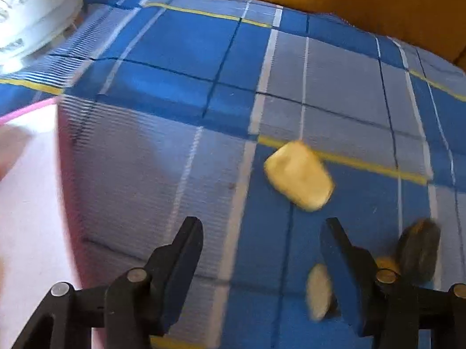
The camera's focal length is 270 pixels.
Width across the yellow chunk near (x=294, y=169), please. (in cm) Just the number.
4.7
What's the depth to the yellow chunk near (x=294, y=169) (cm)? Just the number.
17.2
